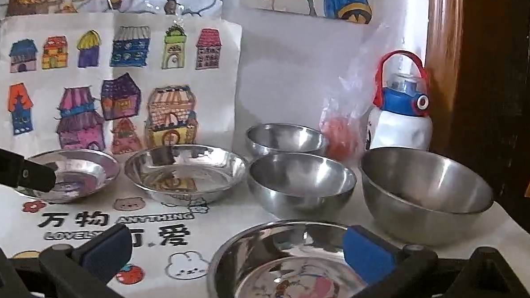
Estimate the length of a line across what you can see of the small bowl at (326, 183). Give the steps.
Physical size ≈ 12.0 cm
Edge pixels: (248, 186), (355, 186)
Size in pixels = 355 − 248 = 107 px
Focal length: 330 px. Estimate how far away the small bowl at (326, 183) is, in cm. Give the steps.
Distance = focal length × physical size ÷ size in pixels = 330 × 12.0 ÷ 107 = 37.0 cm
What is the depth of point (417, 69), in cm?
51.6
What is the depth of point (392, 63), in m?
0.499
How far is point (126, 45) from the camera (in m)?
0.452
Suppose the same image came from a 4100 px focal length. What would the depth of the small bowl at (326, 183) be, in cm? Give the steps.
Distance = focal length × physical size ÷ size in pixels = 4100 × 12.0 ÷ 107 = 459.8 cm
